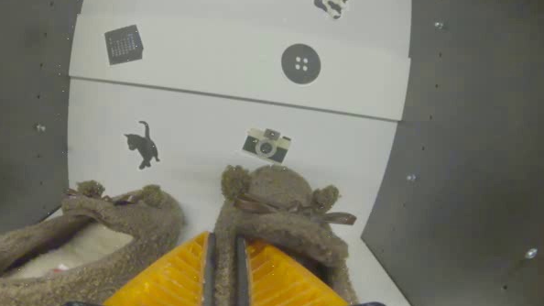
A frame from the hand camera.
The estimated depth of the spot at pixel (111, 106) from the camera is 18 centimeters.
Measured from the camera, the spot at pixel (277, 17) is 18 centimeters away.
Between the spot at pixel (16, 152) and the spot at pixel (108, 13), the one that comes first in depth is the spot at pixel (16, 152).
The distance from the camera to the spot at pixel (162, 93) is 19 centimeters.
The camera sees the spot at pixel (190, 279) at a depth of 11 centimeters.
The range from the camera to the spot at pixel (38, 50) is 13 centimeters.
